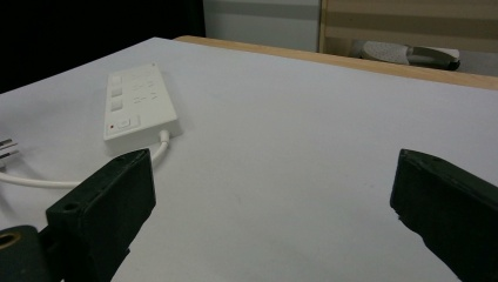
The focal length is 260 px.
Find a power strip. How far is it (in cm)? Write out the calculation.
Position in the image: (140, 114)
Edges: (104, 116), (170, 97)
Apparent span = √((170 - 104)² + (116 - 97)²) = 69 px
Real span ≈ 8.4 cm
Distance from the camera = focal length · real span / apparent span = 260 · 8.4 / 69 = 31.7 cm
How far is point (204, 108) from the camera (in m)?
0.360
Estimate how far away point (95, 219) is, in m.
0.062
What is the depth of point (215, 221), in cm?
21.2
